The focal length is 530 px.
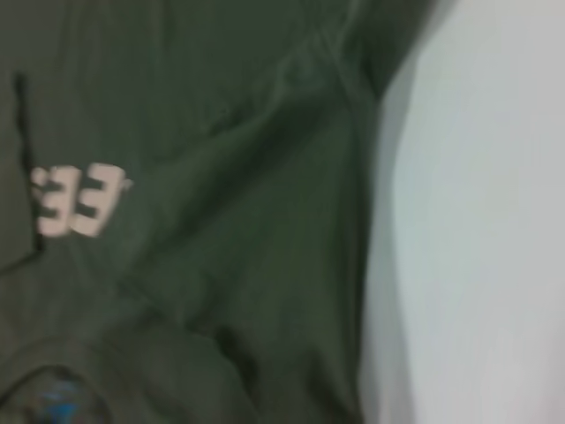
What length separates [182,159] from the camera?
1.164 feet

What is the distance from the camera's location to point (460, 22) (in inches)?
11.55

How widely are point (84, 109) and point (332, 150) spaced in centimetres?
22.5

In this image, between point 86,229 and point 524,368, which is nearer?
point 524,368

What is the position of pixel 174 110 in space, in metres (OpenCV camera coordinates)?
(-0.080, -0.072, 0.378)

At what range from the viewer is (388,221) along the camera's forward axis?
28.3 centimetres

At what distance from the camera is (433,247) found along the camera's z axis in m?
0.27

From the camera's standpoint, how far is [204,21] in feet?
1.27

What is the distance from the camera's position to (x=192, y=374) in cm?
31.0

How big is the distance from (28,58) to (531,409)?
470mm

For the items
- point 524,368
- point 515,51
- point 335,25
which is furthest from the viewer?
point 335,25

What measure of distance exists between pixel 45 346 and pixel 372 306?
0.773 feet

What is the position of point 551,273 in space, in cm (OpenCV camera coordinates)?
(11.8, 2.7, 24.2)

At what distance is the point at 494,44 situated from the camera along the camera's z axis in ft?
0.92

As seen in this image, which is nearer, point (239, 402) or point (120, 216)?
point (239, 402)

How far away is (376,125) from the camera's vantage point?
0.984 feet

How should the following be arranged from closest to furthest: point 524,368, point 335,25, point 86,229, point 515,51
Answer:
point 524,368
point 515,51
point 335,25
point 86,229

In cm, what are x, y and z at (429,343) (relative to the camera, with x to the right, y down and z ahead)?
(6.8, 6.2, 25.8)

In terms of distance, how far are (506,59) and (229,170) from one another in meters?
0.17

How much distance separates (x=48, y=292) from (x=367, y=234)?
0.791ft

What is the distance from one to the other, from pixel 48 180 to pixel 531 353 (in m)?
0.36

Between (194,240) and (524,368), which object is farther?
(194,240)

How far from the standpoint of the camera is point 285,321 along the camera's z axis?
0.946ft
